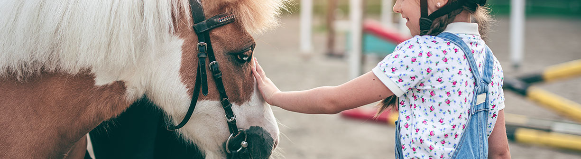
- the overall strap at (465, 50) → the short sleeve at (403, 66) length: 17 centimetres.
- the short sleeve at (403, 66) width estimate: 15 centimetres.
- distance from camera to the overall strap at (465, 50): 147 centimetres.
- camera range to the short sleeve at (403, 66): 147 centimetres.
